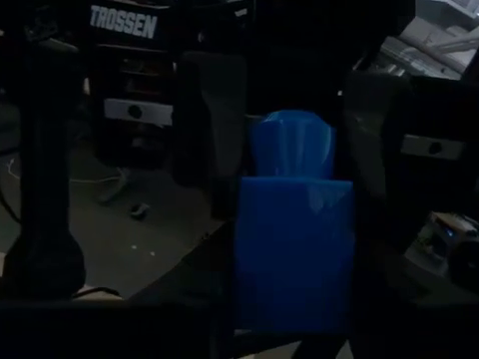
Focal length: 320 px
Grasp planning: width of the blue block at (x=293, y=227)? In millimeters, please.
About 30mm
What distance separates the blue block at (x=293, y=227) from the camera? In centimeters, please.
About 7.9cm
